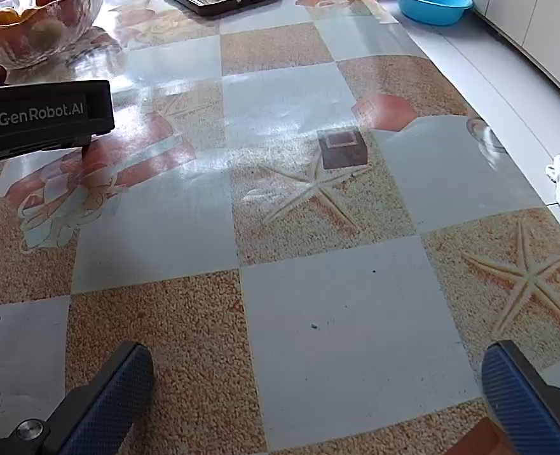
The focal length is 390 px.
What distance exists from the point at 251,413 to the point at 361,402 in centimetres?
3.2

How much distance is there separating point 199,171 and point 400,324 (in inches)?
4.03

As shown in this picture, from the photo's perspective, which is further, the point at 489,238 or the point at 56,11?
the point at 56,11

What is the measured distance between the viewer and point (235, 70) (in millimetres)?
213

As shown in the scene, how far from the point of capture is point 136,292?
131 millimetres

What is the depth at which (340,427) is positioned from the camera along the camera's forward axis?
9.8 centimetres

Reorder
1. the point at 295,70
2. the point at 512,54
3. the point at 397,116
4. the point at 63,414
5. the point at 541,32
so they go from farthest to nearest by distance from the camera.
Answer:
the point at 512,54, the point at 541,32, the point at 295,70, the point at 397,116, the point at 63,414

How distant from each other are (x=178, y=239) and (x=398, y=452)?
10.4 centimetres

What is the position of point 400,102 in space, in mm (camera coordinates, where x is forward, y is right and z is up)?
(184, 60, 64)

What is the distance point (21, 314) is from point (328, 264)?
0.121 m

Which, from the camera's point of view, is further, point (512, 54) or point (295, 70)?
point (512, 54)

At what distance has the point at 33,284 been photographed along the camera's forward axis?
5.28 inches

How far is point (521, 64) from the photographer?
123.8cm

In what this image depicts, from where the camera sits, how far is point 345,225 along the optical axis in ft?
0.463

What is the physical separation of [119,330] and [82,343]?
0.049ft

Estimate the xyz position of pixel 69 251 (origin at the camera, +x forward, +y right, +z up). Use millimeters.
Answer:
(143, -86, -9)

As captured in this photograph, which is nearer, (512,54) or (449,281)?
(449,281)

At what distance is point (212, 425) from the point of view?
4.01 inches

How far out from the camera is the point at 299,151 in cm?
16.7

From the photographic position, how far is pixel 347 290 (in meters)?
0.125

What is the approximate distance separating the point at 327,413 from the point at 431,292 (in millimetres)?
53

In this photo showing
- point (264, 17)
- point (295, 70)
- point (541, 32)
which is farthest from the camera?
point (541, 32)

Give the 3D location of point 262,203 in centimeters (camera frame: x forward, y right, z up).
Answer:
(15.1, -0.7, 0.9)
